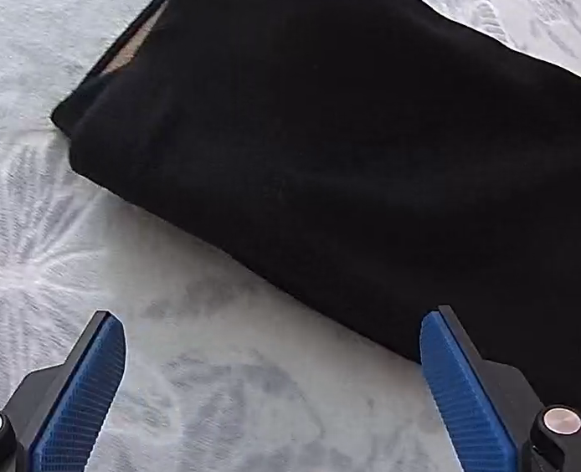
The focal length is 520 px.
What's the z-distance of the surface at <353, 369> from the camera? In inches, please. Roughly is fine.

8 in

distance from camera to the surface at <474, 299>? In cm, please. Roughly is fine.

22 cm

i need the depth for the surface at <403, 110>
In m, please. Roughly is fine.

0.24 m

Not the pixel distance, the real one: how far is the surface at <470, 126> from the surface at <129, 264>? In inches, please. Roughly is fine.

7 in

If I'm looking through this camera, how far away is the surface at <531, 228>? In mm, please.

250 mm

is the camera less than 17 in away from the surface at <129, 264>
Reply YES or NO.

YES

